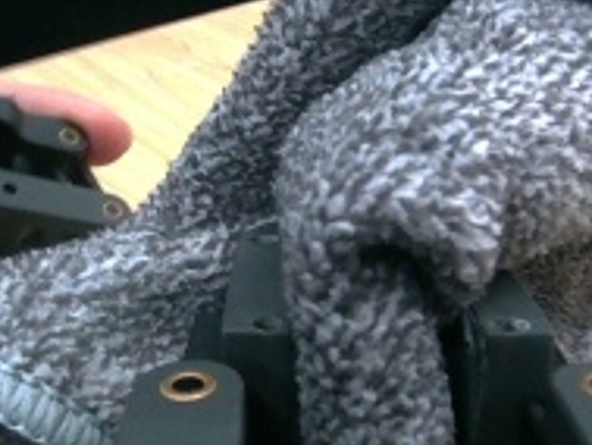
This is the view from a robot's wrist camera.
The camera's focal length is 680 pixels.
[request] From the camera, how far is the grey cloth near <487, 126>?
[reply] 7.5 centimetres
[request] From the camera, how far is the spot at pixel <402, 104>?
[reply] 7.7 centimetres
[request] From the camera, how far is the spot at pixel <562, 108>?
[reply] 7.7 centimetres
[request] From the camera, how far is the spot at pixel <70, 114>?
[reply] 16.9 centimetres
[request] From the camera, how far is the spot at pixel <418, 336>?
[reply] 7.5 centimetres
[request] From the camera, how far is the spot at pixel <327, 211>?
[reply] 7.5 centimetres
